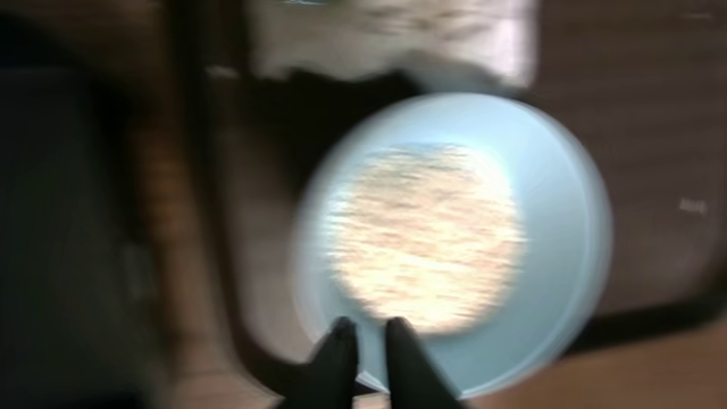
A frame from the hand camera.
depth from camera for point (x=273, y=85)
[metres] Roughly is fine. 0.16 metres
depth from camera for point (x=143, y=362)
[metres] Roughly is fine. 0.17 metres
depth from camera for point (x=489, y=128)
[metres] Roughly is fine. 0.16 metres
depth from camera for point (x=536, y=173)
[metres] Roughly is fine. 0.16 metres
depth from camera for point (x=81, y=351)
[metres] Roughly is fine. 0.17 metres
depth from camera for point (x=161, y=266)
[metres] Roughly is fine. 0.17 metres
